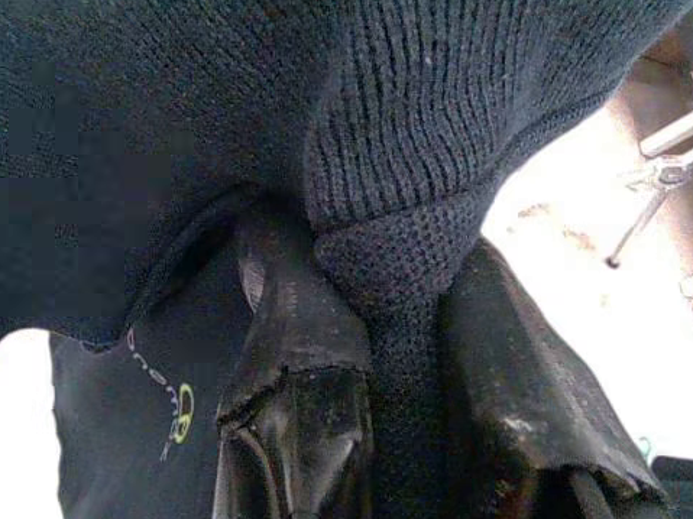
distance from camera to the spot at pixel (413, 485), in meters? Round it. 0.06
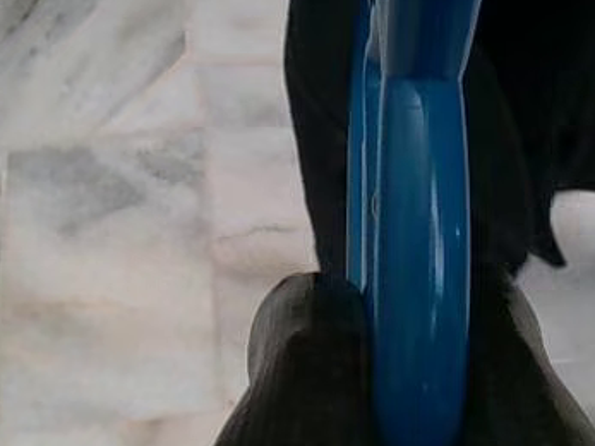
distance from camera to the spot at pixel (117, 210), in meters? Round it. 0.86
